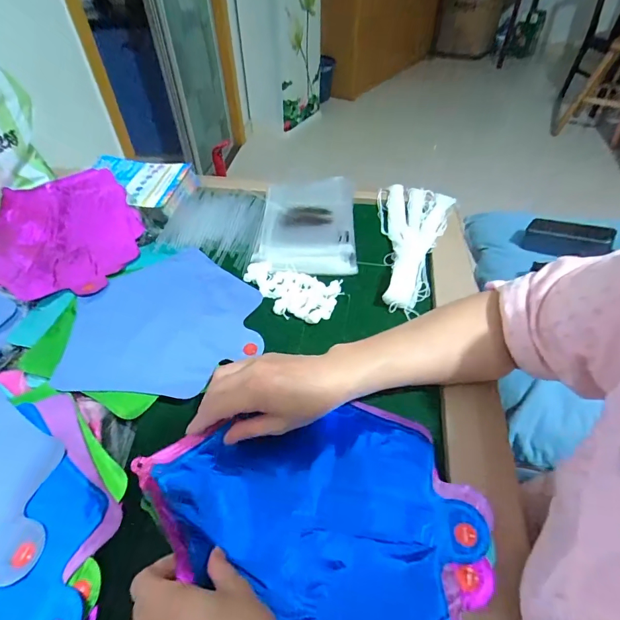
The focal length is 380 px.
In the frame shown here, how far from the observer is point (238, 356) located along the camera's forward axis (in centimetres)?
41.0

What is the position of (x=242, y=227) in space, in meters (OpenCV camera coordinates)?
(-0.110, -0.134, 0.596)

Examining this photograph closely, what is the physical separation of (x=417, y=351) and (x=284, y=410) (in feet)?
0.441

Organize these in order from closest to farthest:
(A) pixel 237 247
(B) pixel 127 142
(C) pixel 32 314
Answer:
(C) pixel 32 314, (A) pixel 237 247, (B) pixel 127 142

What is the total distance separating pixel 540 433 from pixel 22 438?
0.635m

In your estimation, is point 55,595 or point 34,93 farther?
point 34,93

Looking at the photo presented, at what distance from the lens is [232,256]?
0.559 meters

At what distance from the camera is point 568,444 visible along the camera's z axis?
0.557m

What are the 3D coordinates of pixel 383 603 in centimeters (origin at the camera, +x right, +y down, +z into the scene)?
(5.2, 21.1, 28.9)

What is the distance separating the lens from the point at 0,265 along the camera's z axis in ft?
1.742

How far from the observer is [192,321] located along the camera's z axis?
1.453ft

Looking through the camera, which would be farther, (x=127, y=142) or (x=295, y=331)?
(x=127, y=142)

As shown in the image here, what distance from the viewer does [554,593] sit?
243 millimetres

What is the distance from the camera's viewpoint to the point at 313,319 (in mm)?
471

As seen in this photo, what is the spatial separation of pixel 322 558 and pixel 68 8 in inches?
60.27

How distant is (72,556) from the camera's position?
0.283m

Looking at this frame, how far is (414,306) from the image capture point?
0.484m

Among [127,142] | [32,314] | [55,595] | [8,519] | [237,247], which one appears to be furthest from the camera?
[127,142]

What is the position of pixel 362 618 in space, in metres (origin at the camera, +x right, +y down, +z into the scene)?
(0.036, 0.218, 0.283)

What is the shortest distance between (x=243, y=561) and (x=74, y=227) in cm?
52.4

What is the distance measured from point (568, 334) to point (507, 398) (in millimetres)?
296

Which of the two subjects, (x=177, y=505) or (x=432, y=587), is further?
(x=177, y=505)

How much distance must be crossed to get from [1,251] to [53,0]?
104.8 centimetres
